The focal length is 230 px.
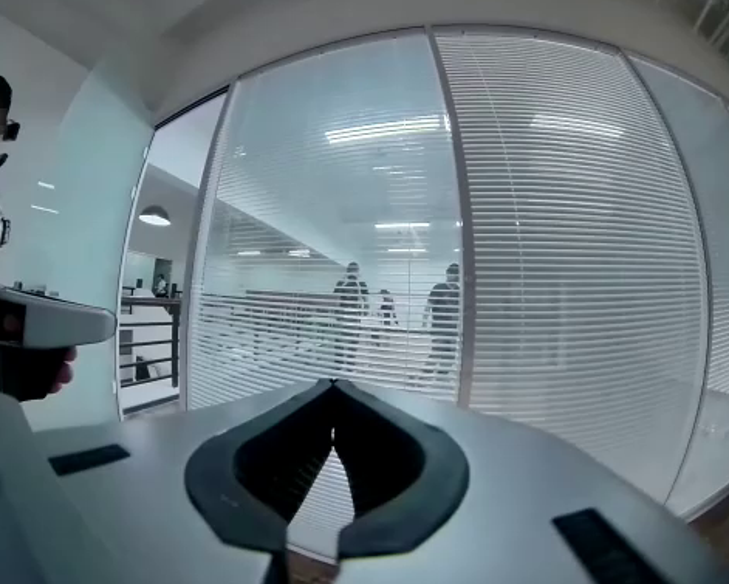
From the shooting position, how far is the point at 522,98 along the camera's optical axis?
23.11 inches

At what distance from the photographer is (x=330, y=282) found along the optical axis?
699mm

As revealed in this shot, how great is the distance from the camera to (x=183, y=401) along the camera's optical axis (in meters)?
0.792

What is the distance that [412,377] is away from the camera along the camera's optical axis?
64.4 cm

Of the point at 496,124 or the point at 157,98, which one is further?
the point at 157,98

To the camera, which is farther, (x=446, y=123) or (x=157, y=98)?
(x=157, y=98)

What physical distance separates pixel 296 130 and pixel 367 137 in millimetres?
293

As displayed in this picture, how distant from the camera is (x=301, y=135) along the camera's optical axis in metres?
0.737

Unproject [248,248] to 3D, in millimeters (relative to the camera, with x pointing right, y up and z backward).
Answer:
(-414, 151, -760)

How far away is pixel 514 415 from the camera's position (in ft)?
1.890

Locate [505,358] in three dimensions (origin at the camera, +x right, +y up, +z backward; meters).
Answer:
(0.379, -0.183, -0.594)

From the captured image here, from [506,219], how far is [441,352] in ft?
1.347

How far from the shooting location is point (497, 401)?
0.590 meters

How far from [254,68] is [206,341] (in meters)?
1.386

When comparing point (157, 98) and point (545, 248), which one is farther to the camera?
point (157, 98)

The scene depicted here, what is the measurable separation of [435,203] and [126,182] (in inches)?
69.60

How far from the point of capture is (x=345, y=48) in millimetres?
719

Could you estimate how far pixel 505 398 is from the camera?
1.924 ft

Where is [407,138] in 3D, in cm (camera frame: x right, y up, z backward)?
(15.4, 49.0, -66.6)

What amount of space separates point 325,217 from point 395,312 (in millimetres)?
362

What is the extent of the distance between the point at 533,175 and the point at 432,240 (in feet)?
1.245
